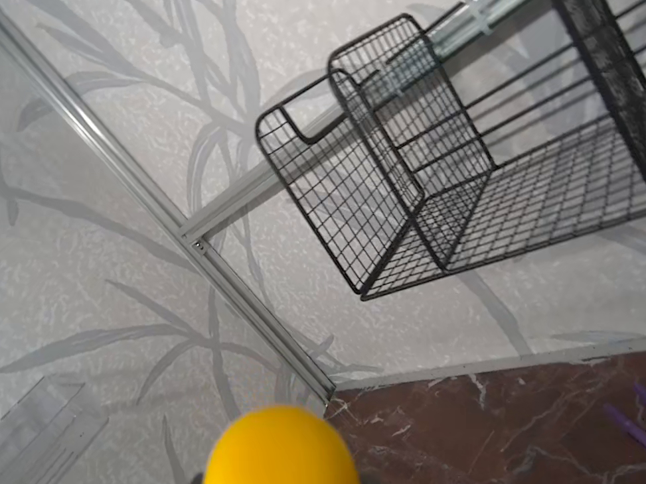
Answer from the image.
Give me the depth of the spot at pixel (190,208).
75.0 centimeters
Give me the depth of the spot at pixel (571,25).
21.1 centimeters
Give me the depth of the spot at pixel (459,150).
46.4 centimeters
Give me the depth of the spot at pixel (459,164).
47.2 centimeters
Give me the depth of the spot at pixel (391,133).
50.4 centimeters
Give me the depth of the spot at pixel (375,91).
45.9 centimeters
